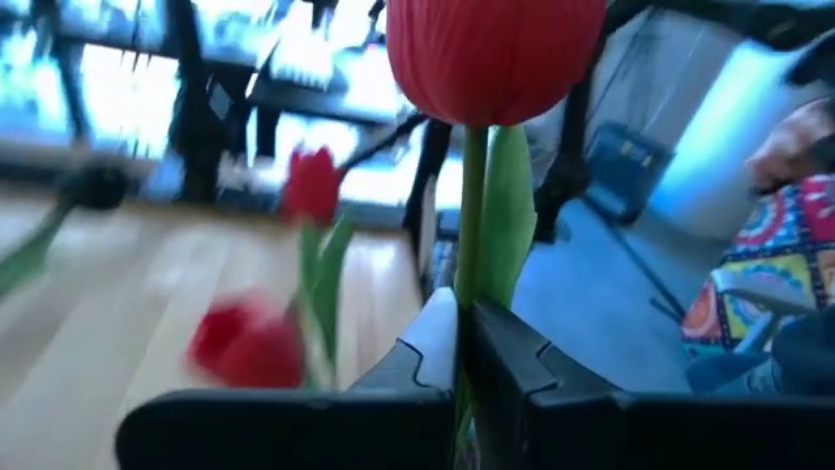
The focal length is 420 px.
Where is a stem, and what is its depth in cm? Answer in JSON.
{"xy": [476, 132], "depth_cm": 9.5}
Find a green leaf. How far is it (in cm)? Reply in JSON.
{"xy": [509, 214], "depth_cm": 10.7}
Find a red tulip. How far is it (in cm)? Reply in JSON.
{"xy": [491, 56], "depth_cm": 8.4}
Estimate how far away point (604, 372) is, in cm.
166.9
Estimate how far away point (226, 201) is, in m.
0.698
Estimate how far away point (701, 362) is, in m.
1.104
